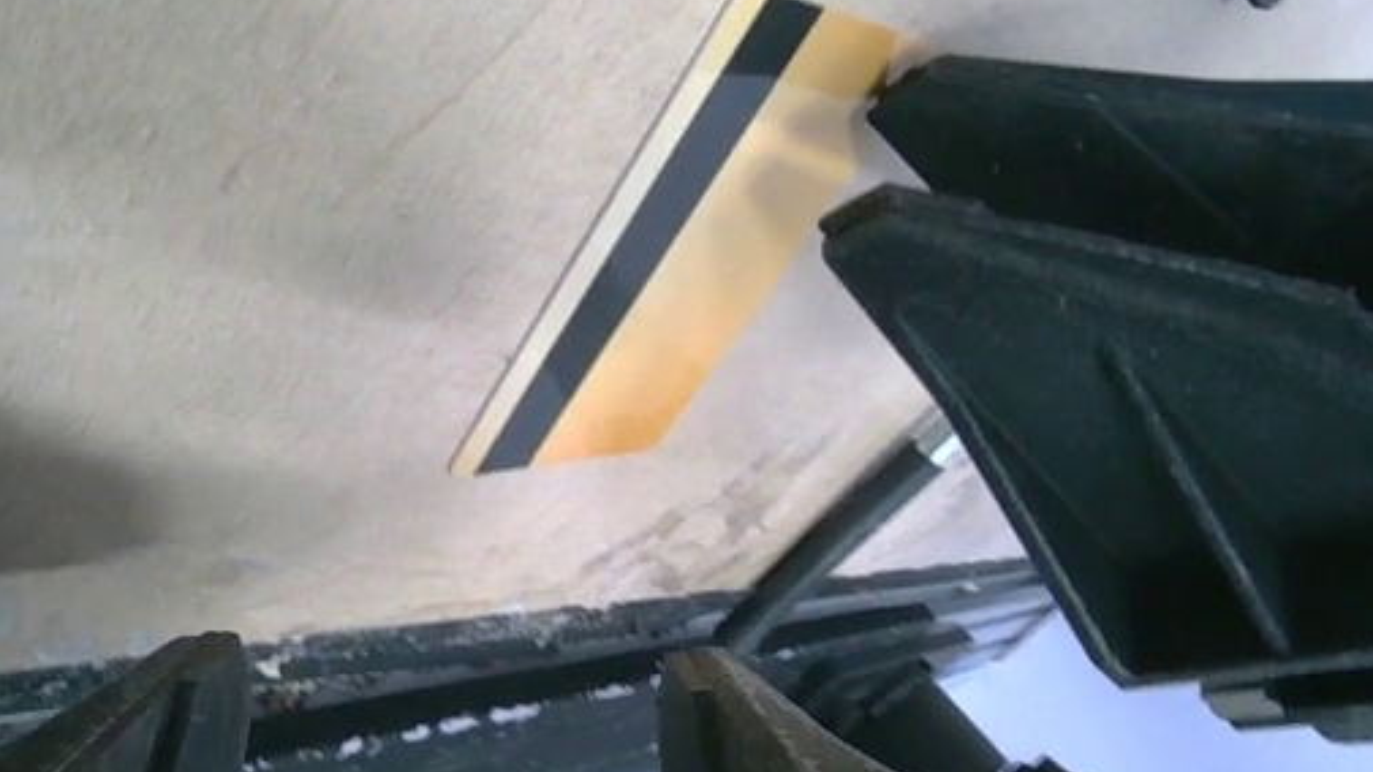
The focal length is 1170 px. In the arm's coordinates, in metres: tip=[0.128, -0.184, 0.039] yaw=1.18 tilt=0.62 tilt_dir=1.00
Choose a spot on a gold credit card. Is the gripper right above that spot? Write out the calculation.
Gold credit card: at (738, 172)
Where the gripper would land: (314, 475)
Error right in the image ~ 0.072 m
Error up in the image ~ 0.023 m
Image right, in the arm's axes = (cos(yaw), sin(yaw)) = (cos(1.18), sin(1.18)) = (0.381, 0.925)
Image up, in the arm's axes = (-sin(yaw), cos(yaw)) = (-0.925, 0.381)
Move = error right * image right + error up * image up = 0.072 * (0.381, 0.925) + 0.023 * (-0.925, 0.381) = (0.006, 0.075) m
Goal = tip + move = (0.128, -0.184) + (0.006, 0.075) = (0.134, -0.109) m
Distance to move = sqrt(0.006**2 + 0.075**2) = 0.075 m
Lined up (within 0.02 m)? 0.075 >= 0.02, so no
